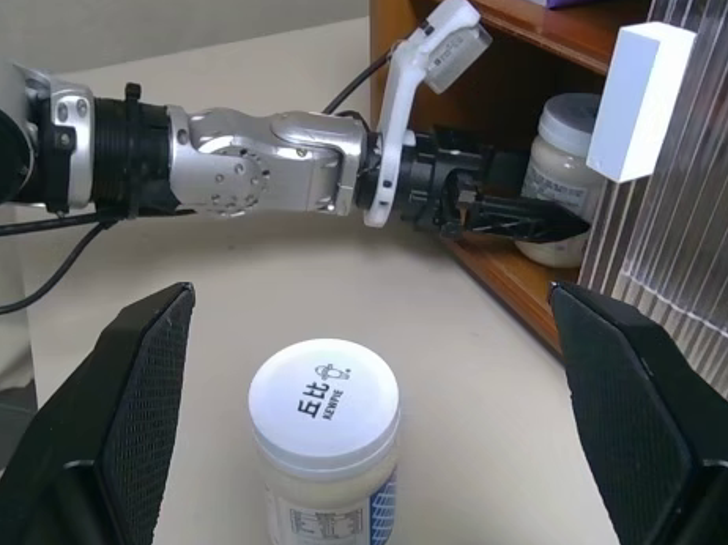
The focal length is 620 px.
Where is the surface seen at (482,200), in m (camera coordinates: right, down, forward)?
(0.063, -0.038, 0.337)

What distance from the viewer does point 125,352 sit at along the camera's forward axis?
0.08 metres

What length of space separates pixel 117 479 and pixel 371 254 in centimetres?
35.8

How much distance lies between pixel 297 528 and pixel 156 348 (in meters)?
0.14

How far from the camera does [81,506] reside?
0.220 ft

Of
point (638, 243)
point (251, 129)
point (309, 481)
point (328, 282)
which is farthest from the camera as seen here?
point (328, 282)

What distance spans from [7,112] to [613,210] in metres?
0.25

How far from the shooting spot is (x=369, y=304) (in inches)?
15.50

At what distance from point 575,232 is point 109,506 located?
304 mm

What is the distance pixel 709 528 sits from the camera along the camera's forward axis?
0.07 meters

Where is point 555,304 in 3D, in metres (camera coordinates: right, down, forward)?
(0.034, 0.006, 0.113)

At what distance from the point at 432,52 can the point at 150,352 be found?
0.888 ft

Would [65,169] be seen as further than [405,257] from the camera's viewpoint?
No

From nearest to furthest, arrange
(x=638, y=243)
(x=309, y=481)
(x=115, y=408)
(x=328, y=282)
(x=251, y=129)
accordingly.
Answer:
(x=115, y=408), (x=309, y=481), (x=638, y=243), (x=251, y=129), (x=328, y=282)

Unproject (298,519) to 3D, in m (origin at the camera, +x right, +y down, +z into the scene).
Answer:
(-0.022, 0.082, 0.205)

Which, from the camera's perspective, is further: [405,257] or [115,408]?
[405,257]

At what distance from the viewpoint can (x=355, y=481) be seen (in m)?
0.19

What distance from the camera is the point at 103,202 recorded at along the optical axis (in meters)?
0.31

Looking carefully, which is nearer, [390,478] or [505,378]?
[390,478]

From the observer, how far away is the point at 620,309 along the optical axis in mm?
96

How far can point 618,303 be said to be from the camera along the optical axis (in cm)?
10.0

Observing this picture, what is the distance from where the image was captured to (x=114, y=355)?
81 mm

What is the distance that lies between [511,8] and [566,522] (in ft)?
0.78
